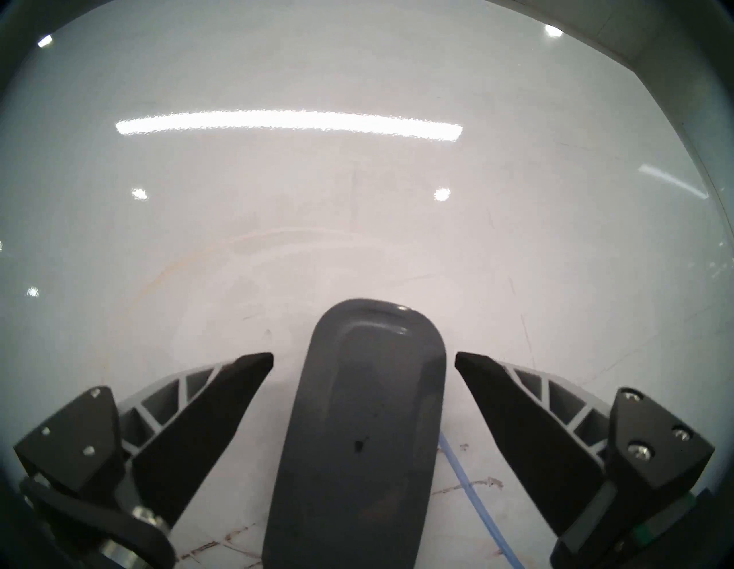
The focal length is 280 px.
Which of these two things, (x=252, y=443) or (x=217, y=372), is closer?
(x=217, y=372)

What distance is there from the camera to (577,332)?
16.1 centimetres

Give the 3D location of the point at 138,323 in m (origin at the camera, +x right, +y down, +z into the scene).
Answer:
(-0.111, 0.020, 0.122)

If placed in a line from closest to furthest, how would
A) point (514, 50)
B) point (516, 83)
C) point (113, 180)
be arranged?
point (113, 180) → point (516, 83) → point (514, 50)

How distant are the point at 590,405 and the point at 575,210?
18.9cm

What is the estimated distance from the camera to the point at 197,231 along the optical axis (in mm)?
143

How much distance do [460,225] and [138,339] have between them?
188 millimetres

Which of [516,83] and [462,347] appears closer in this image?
[462,347]

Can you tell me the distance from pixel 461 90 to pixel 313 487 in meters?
0.286

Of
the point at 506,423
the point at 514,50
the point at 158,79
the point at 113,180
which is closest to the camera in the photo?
the point at 506,423

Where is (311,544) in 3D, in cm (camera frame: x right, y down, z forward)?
(-1.8, 8.8, 7.9)

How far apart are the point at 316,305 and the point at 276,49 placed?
21.9cm

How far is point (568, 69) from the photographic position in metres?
0.289

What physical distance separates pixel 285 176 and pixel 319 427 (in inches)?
5.40

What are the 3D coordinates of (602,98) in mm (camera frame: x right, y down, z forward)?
(302, -234, 280)

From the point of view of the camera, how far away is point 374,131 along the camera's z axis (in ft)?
0.609

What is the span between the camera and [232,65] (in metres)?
0.190

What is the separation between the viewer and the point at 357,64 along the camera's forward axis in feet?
0.689

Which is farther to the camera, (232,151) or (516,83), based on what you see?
(516,83)

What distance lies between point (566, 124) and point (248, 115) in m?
0.283

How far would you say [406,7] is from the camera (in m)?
0.265

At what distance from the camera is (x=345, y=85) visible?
198mm

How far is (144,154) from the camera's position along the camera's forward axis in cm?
15.3
